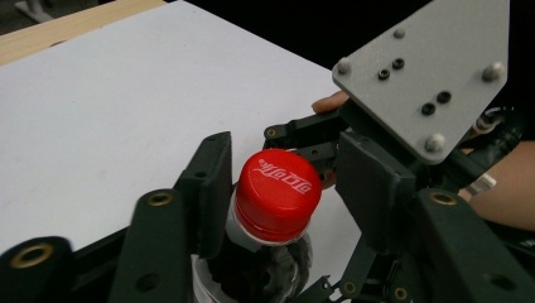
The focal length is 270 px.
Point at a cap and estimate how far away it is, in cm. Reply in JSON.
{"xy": [278, 192], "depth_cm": 10.3}
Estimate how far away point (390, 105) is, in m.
0.112
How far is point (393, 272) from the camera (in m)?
0.143
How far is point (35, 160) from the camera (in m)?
0.276
